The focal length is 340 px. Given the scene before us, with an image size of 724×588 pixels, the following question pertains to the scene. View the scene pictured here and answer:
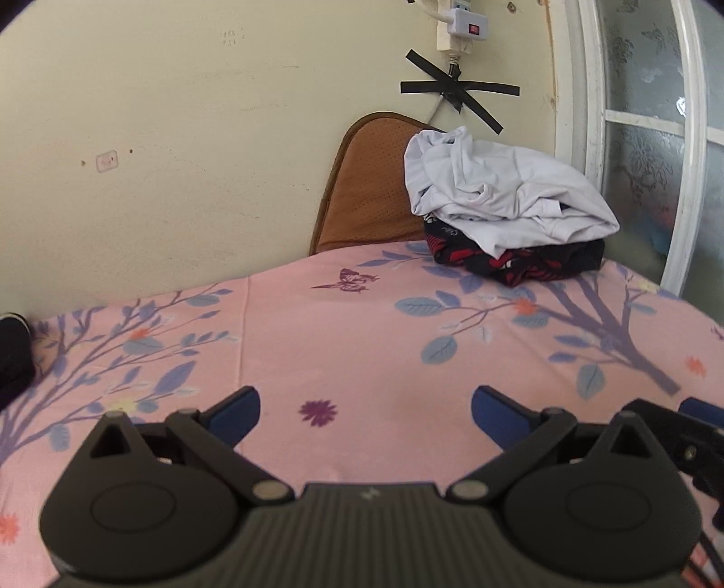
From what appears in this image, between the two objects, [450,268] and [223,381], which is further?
[450,268]

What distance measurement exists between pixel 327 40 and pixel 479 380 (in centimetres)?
44.7

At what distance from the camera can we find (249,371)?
26.9cm

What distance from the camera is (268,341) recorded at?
30.7cm

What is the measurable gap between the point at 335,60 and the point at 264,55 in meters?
0.10

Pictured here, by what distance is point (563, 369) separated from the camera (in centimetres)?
24.2

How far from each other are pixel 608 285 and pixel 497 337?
0.20m

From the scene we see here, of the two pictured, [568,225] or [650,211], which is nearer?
[568,225]

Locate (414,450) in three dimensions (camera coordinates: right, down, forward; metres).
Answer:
(0.028, 0.087, 0.195)

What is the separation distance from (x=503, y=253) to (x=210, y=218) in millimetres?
370

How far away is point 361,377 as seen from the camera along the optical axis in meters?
0.26

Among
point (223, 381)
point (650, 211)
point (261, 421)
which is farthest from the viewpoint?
point (650, 211)

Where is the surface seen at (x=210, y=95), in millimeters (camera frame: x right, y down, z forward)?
(-203, -272, 328)

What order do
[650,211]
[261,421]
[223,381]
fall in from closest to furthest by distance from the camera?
[261,421]
[223,381]
[650,211]

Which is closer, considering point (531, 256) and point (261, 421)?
point (261, 421)

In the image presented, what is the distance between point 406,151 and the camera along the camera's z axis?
405 mm

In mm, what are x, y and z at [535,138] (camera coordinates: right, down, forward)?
(310, -320, 514)

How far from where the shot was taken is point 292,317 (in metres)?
0.34

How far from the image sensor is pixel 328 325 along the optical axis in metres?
0.32

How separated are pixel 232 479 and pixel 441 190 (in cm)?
37.2

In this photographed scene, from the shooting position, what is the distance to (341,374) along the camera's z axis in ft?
0.86

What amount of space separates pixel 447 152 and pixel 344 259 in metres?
0.20

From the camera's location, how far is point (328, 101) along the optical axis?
38.6cm
